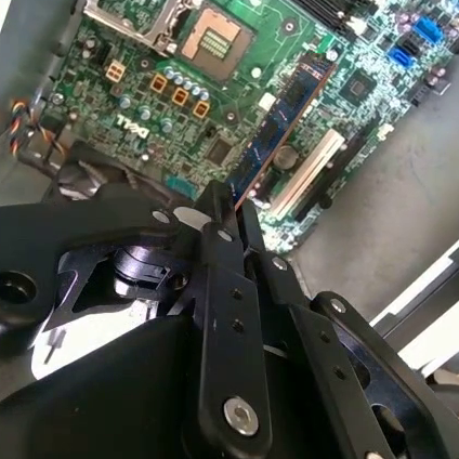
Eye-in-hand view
the motherboard depth (from camera) = 319 mm
the processor chip seen at <217, 42> est. width = 40 mm
